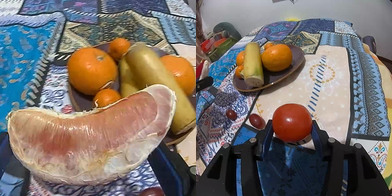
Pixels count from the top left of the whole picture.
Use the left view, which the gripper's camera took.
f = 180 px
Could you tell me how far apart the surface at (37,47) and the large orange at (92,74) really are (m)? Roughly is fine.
roughly 0.13 meters

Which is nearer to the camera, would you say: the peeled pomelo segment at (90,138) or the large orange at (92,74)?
The peeled pomelo segment is nearer the lens.

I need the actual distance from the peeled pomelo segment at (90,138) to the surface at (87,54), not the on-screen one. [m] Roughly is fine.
Just about 0.13 meters.

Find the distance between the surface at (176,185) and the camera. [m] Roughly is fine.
Somewhere near 0.07 meters.

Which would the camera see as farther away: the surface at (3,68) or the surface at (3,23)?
Probably the surface at (3,23).

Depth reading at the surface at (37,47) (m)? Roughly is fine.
Looks like 0.27 meters.

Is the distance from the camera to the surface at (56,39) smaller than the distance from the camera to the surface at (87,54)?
No.

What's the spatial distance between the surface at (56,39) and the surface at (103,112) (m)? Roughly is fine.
About 0.24 meters, straight-line.

